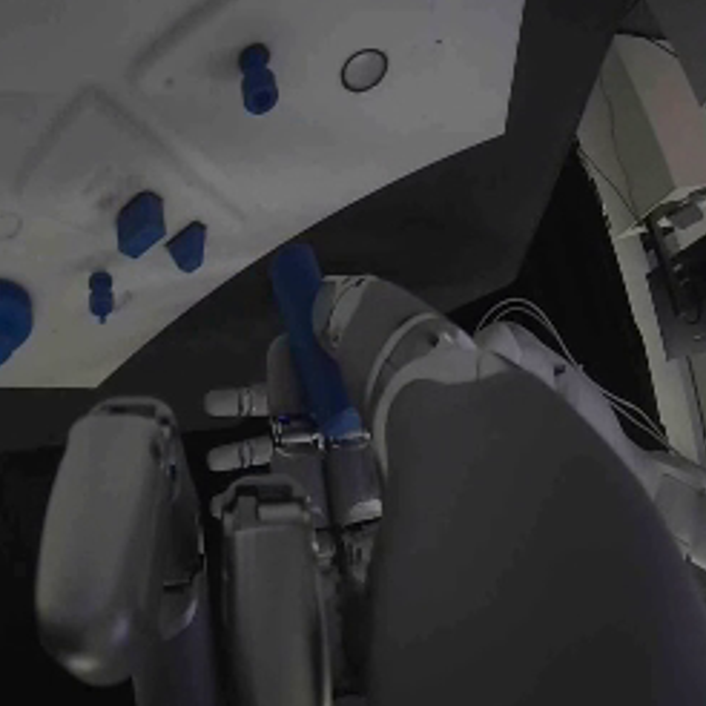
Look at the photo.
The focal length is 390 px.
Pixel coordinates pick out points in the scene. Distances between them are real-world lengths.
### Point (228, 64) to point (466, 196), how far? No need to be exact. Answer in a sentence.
A string stretched from point (228, 64) to point (466, 196) would measure 241 millimeters.

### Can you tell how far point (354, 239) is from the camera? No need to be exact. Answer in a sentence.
Seen from the camera, point (354, 239) lies at a depth of 332 millimeters.

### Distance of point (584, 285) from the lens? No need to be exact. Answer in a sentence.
The camera's distance to point (584, 285) comes out to 1272 millimeters.

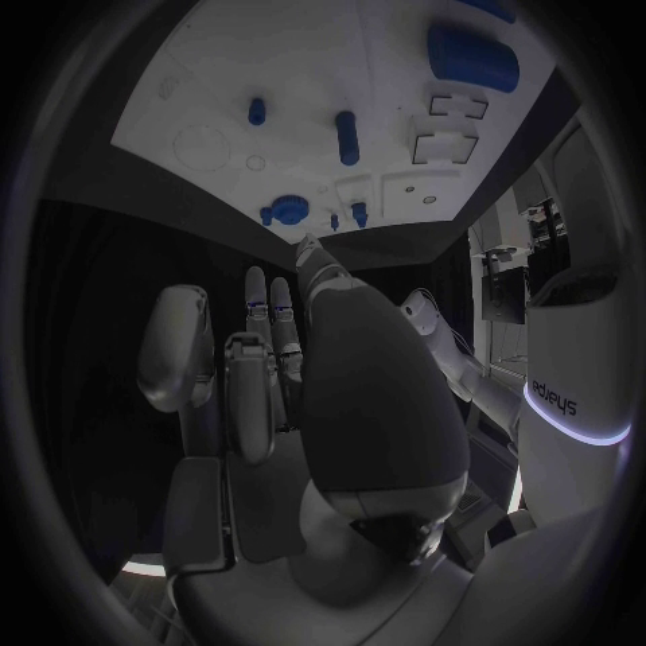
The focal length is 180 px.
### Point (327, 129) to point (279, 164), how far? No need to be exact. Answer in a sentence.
A string stretched from point (327, 129) to point (279, 164) would measure 71 millimeters.

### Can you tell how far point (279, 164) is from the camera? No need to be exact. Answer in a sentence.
Seen from the camera, point (279, 164) lies at a depth of 174 millimeters.

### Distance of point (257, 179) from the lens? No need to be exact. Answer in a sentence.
The camera's distance to point (257, 179) comes out to 196 millimeters.

